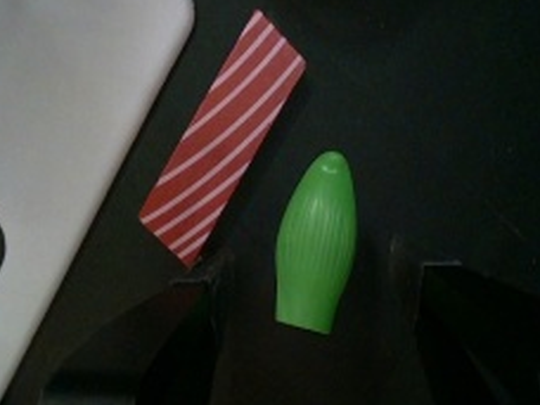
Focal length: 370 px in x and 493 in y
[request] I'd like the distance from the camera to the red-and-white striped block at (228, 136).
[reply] approximately 5.8in
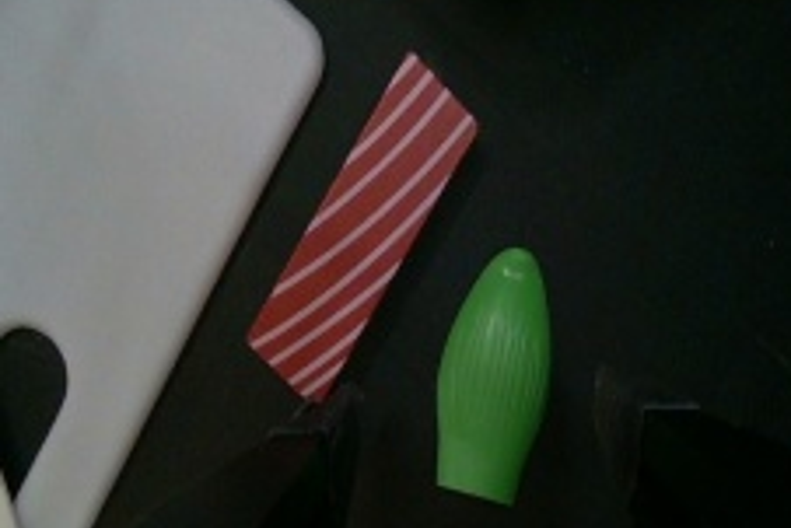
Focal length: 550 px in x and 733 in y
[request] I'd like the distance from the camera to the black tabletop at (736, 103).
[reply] approximately 6.6in
